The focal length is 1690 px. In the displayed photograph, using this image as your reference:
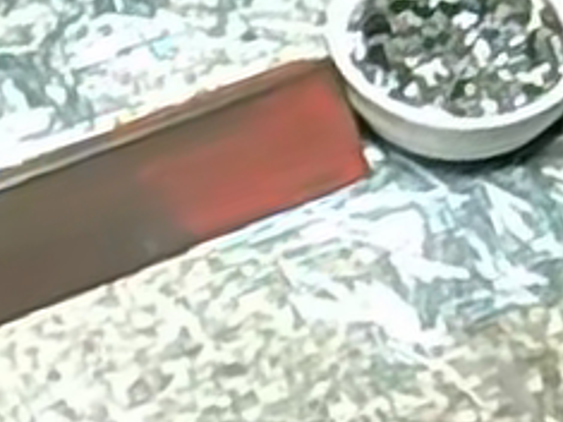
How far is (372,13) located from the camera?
0.505 meters

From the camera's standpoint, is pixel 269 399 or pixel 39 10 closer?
pixel 269 399

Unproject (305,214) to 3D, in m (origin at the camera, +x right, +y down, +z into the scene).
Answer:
(0.007, 0.001, 0.480)

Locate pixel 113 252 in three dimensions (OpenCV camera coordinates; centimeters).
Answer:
(-4.6, 1.2, 46.3)

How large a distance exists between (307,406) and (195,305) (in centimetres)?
4.3

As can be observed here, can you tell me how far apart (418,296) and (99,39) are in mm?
135

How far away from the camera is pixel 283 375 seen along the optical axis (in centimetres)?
44.8

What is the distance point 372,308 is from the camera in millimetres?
461

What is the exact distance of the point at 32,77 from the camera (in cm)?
51.4

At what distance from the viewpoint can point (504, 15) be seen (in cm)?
50.5

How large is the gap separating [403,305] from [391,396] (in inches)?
1.13

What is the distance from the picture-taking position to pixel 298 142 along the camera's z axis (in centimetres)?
48.4

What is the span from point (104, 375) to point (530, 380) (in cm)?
11.2

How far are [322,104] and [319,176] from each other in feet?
0.068

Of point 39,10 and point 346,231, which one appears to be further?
point 39,10

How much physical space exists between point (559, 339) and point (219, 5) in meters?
0.156

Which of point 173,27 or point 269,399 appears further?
point 173,27

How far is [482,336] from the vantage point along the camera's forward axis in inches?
17.91

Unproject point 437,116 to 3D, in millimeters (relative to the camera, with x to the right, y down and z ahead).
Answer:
(44, -27, 478)

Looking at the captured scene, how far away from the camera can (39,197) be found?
456 millimetres

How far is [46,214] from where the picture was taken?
1.498 ft
